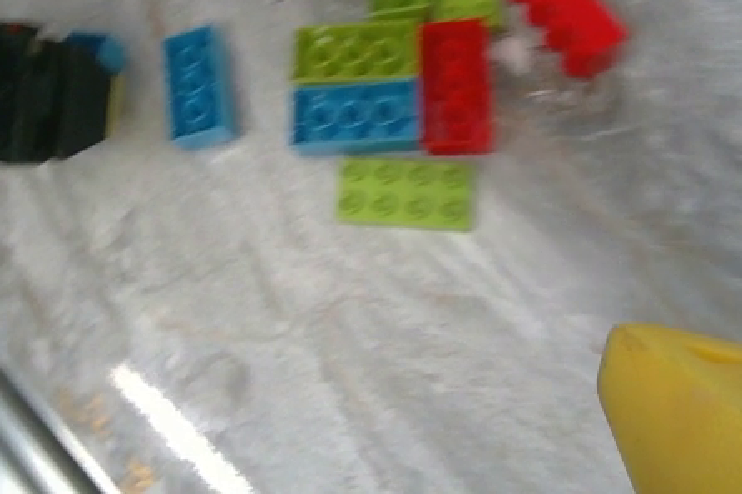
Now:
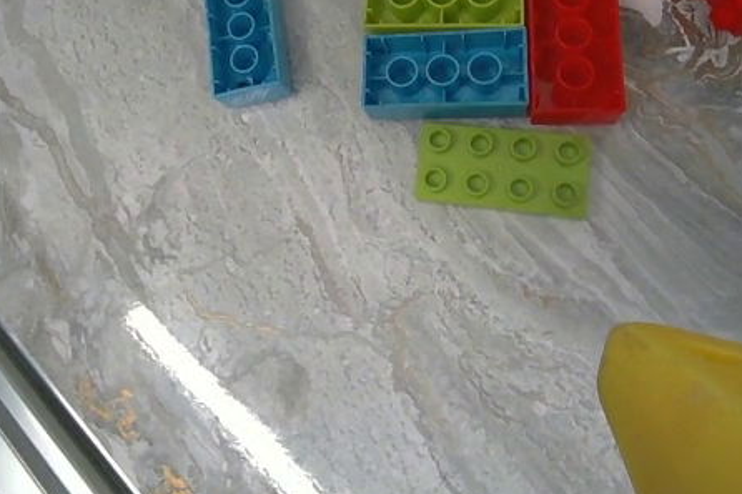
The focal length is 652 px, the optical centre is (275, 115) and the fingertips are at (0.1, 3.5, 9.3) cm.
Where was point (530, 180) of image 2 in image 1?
[425, 201]
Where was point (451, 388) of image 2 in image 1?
[368, 376]
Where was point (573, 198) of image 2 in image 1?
[458, 214]
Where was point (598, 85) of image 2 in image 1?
[473, 123]
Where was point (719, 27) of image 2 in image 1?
[568, 75]
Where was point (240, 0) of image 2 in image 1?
[193, 62]
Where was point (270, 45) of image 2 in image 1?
[218, 98]
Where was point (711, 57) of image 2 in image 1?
[562, 98]
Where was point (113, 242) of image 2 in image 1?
[88, 268]
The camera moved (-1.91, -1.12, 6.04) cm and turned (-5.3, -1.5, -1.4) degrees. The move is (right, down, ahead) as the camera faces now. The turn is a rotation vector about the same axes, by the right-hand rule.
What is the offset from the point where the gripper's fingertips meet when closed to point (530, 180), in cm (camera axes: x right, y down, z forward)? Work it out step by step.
In image 1: (425, 201)
Lens distortion: small
Without the rotation = (425, 201) rotated by (5.3, 1.5, 1.4) degrees = (440, 144)
Disparity in x = 440 − 530 = -90 px
Pixels from centre = 440 − 275 = 165 px
Depth = (focal length × move right − pixels from centre × move ahead) ÷ disparity = (652 × (-1.91) − 165 × 6.04) ÷ (-90) = (-1245.32 − 996.6) ÷ (-90) = -2241.92 ÷ (-90) = 24.9 cm
Right of the camera = (x − centre x) × depth ÷ focal length = (530 − 275) × 24.9 ÷ 652 = 9.7 cm
Down from the camera = (y − centre y) × depth ÷ focal length = (180 − 115) × 24.9 ÷ 652 = 2.5 cm
Offset = (right, down, depth) − fingertips = (9.7, 2.5, 24.9) − (0.1, 3.5, 9.3) = (9.6, -1.0, 15.6) cm
Would the fingertips close on that exact spot? no
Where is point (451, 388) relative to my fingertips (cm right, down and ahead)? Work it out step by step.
In image 1: (368, 376)
Lens distortion: small
Without the rotation = (368, 376) rotated by (5.3, 1.5, 1.4) degrees = (377, 312)
Disparity in y = 312 − 388 = -76 px
Pixels from centre = 312 − 115 = 197 px
Depth = (focal length × move down − pixels from centre × move ahead) ÷ disparity = (652 × (-1.12) − 197 × 6.04) ÷ (-76) = (-730.24 − 1189.88) ÷ (-76) = -1920.12 ÷ (-76) = 25.3 cm
Right of the camera = (x − centre x) × depth ÷ focal length = (451 − 275) × 25.3 ÷ 652 = 6.8 cm
Down from the camera = (y − centre y) × depth ÷ focal length = (388 − 115) × 25.3 ÷ 652 = 10.6 cm
Offset = (right, down, depth) − fingertips = (6.8, 10.6, 25.3) − (0.1, 3.5, 9.3) = (6.7, 7.1, 16.0) cm
Would the fingertips close on that exact spot? no
